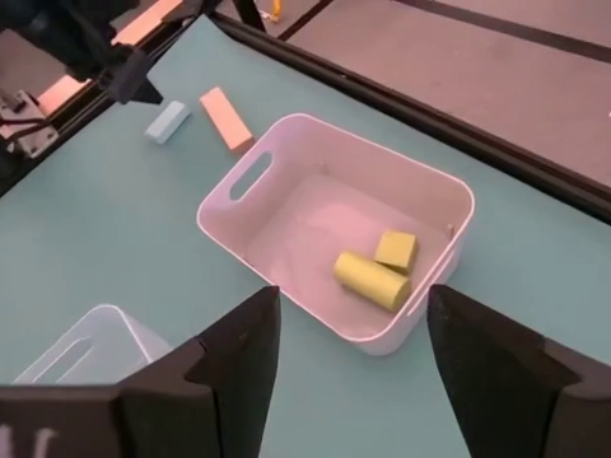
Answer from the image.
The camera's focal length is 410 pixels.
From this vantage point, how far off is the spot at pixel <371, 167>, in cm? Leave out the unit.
35.5
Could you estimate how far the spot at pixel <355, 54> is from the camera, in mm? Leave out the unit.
1818
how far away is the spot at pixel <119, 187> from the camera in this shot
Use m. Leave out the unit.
0.517
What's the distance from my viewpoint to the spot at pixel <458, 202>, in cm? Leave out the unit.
29.9
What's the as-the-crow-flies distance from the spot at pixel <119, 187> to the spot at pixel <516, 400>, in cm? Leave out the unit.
53.0
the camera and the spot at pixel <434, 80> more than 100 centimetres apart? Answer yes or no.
yes
